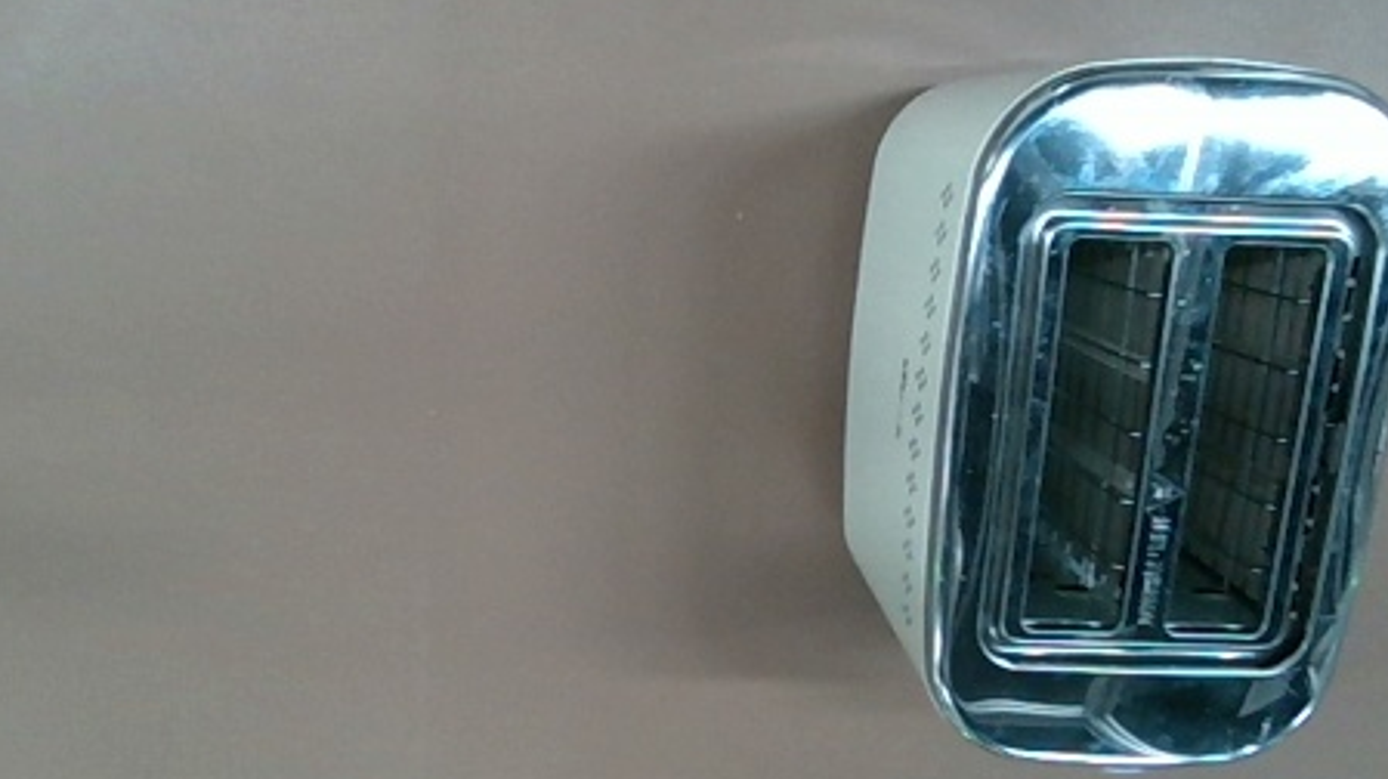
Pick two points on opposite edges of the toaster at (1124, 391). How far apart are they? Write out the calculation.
Real span ≈ 24.4 cm
Edges: (1091, 763), (1154, 64)
Span in pixels = √((1154 - 1091)² + (763 - 64)²) = 702 px
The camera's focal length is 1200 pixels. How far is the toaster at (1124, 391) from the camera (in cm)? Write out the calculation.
Depth = focal length · real span / span in pixels = 1200 · 24.4 / 702 = 41.7 cm
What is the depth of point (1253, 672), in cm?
42.5
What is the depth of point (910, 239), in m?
0.465
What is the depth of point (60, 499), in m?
0.590
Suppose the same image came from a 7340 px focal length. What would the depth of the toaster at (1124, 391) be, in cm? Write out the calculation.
Depth = focal length · real span / span in pixels = 7340 · 24.4 / 702 = 255.1 cm
